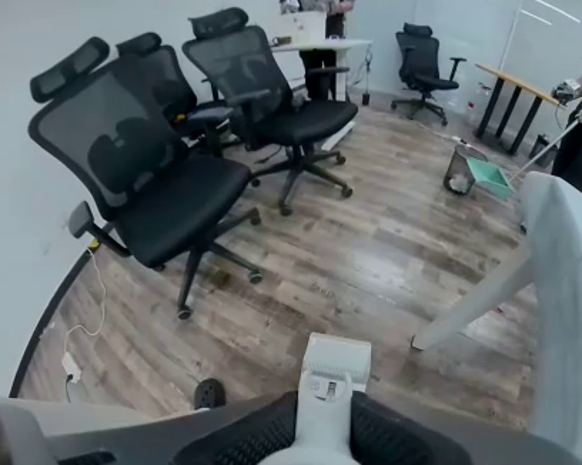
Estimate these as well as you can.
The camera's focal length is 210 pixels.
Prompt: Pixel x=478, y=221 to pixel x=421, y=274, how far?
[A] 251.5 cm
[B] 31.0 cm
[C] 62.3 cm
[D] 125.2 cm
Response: [C] 62.3 cm

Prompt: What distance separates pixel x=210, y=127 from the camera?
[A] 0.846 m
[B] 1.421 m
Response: [A] 0.846 m

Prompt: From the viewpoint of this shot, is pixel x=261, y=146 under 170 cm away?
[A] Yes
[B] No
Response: [A] Yes

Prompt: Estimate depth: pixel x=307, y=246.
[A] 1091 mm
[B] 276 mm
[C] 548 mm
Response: [A] 1091 mm

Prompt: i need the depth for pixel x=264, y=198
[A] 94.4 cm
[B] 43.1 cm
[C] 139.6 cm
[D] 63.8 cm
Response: [C] 139.6 cm

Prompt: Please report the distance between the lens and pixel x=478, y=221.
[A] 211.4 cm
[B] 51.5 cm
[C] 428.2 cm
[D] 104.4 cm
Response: [D] 104.4 cm

